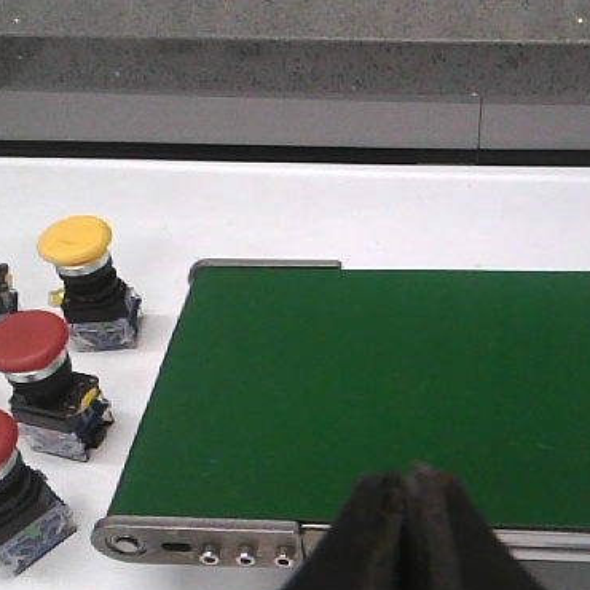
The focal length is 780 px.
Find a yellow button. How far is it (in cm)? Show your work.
Pixel: (74, 241)
Endpoints: (39, 241), (109, 241)
Apparent size = 109 - 39 = 70 px
Real size ~ 3.6 cm
Depth = focal length * real size / apparent size = 780 * 3.6 / 70 = 40.1 cm
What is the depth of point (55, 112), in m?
0.582
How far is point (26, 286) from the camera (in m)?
0.501
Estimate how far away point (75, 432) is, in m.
0.387
